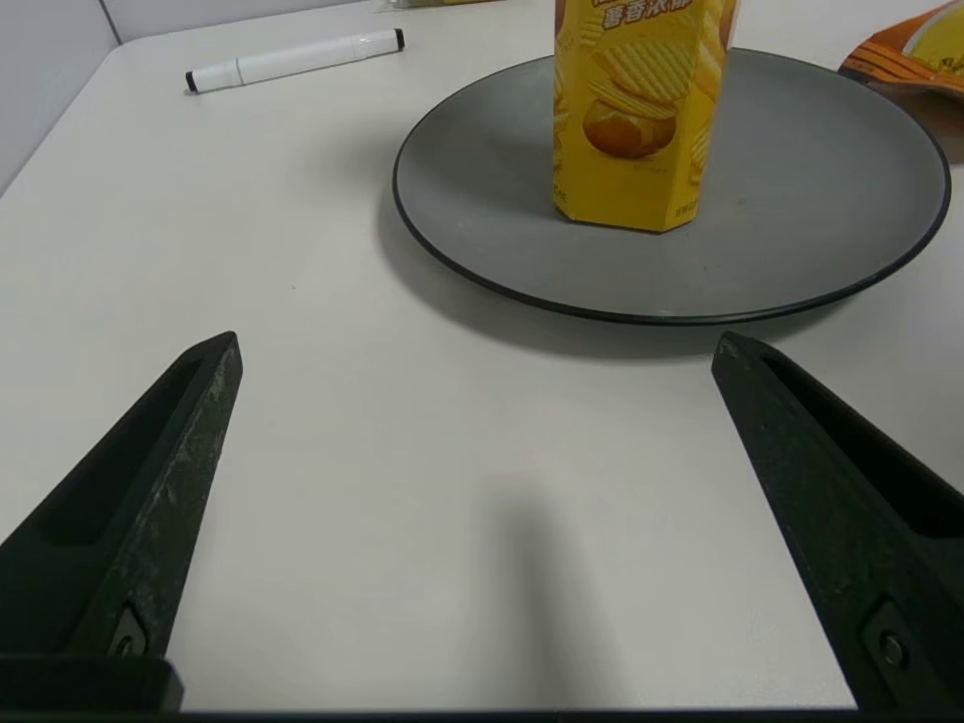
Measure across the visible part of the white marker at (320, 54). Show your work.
Actual size ≈ 15.6 cm
Edges: (186, 83), (403, 37)
Size in pixels = √((403 − 186)² + (83 − 37)²) = 222 px
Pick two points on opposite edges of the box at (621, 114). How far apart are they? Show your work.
Actual size ≈ 5.7 cm
Edges: (553, 112), (715, 117)
Size in pixels = √((715 − 553)² + (117 − 112)²) = 162 px
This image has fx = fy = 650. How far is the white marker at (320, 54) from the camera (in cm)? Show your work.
Distance from the camera = focal length × actual size / size in pixels = 650 × 15.6 / 222 = 45.7 cm
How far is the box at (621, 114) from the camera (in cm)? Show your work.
Distance from the camera = focal length × actual size / size in pixels = 650 × 5.7 / 162 = 22.9 cm
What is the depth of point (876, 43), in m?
0.330
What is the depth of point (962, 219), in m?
0.260
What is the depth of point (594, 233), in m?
0.273
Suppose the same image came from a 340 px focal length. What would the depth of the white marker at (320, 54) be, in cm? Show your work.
Distance from the camera = focal length × actual size / size in pixels = 340 × 15.6 / 222 = 23.9 cm
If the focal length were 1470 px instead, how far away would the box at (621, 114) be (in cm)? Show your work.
Distance from the camera = focal length × actual size / size in pixels = 1470 × 5.7 / 162 = 51.7 cm
